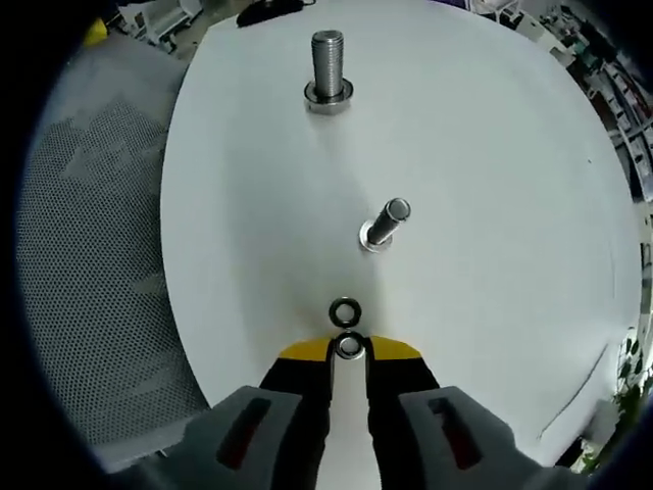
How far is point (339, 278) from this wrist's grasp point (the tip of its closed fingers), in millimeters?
37

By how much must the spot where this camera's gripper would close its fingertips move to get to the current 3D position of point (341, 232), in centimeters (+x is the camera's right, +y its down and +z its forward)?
(-1.1, -6.2, 0.5)

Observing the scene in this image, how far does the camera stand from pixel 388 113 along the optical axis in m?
0.146

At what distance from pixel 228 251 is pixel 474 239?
17.1 cm

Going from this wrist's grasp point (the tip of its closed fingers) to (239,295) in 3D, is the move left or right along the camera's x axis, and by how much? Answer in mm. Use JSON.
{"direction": "left", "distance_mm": 77}

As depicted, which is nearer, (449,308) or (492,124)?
(449,308)

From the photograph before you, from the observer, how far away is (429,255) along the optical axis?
13.1 centimetres

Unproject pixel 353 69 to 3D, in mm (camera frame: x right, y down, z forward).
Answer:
(12, -163, 154)

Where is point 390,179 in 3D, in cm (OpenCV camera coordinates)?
(3.3, -4.3, 13.8)

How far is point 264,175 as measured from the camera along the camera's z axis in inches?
5.43

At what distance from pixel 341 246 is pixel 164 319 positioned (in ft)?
0.548

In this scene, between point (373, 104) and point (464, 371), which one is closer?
point (464, 371)

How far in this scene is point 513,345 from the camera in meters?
0.121

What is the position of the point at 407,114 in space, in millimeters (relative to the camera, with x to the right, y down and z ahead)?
(54, -104, 146)

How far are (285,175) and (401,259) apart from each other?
0.094 m

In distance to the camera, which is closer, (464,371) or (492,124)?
(464,371)

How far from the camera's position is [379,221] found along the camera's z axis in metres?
0.089

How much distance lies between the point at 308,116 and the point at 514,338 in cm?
24.4

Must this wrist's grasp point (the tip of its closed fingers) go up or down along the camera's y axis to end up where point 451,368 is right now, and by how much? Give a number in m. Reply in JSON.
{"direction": "down", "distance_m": 0.033}

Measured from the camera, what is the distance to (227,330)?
123 millimetres

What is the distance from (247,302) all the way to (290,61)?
226 millimetres

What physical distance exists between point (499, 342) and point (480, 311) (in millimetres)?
38

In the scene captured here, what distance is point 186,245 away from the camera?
131 millimetres

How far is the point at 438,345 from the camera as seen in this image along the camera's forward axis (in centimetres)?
12.2

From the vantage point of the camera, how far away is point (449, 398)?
1.90 inches
